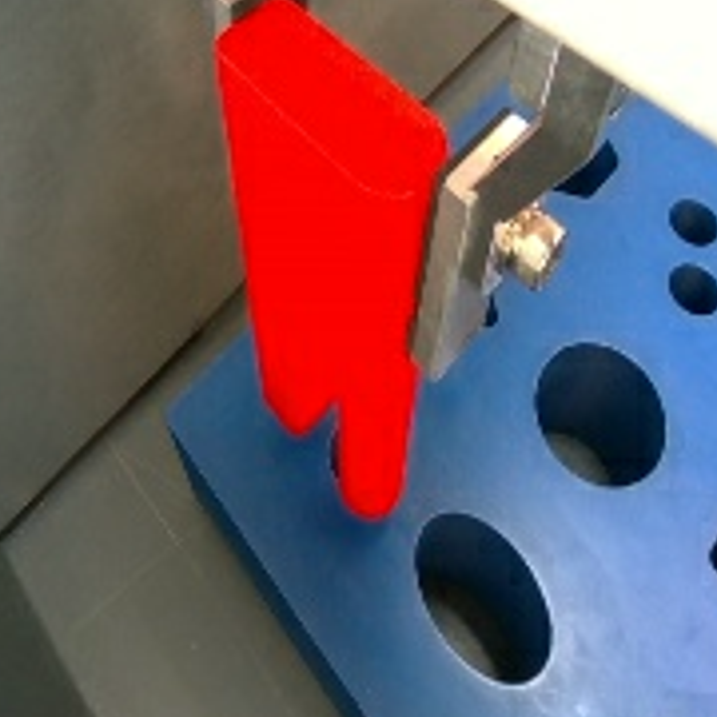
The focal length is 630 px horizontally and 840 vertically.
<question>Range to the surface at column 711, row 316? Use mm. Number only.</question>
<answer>238</answer>
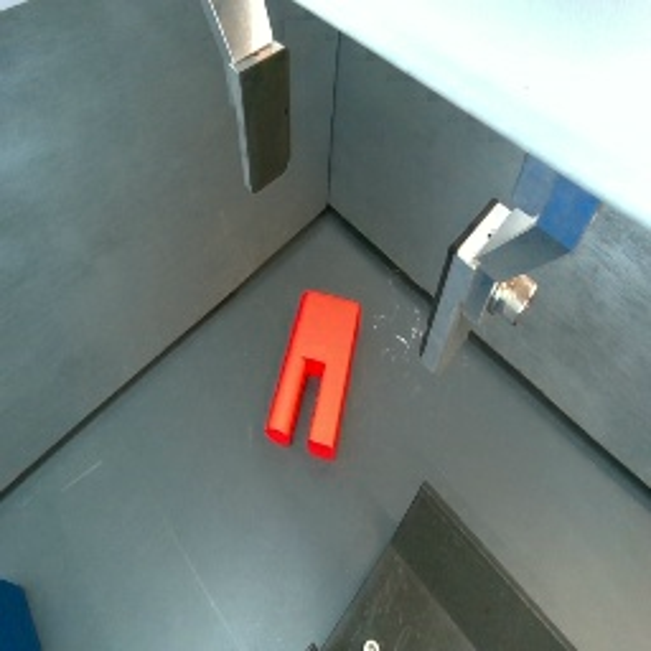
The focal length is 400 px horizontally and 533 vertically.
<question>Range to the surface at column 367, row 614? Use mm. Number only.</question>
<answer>243</answer>
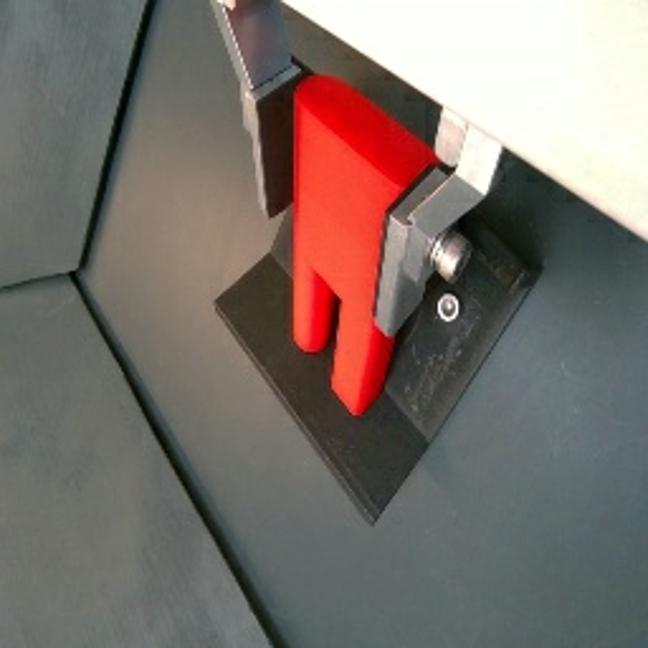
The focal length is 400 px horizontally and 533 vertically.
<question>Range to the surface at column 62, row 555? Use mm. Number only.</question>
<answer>270</answer>
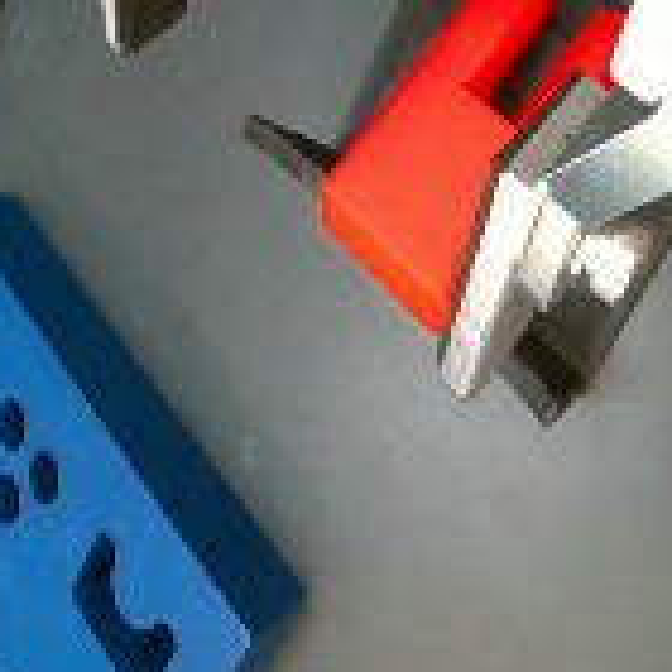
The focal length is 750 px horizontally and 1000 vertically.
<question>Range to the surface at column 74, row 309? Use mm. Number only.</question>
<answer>356</answer>
